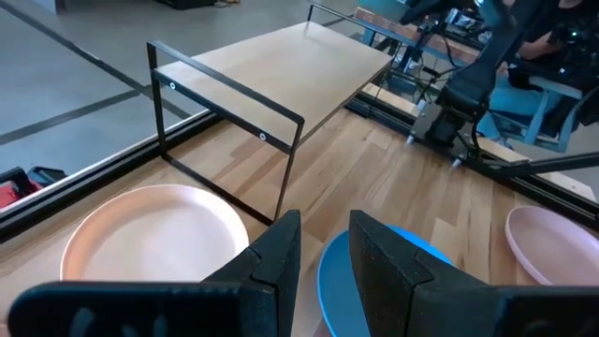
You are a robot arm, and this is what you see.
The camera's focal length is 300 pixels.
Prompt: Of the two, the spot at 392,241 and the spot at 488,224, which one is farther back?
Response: spot at 488,224

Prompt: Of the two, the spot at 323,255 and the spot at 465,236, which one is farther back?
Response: spot at 465,236

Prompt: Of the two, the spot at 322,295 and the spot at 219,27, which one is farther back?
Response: spot at 219,27

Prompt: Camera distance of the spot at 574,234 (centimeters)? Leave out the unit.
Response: 54.5

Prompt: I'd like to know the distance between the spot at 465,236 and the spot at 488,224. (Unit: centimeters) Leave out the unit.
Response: 7.0

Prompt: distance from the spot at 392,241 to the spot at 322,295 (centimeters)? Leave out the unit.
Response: 27.4

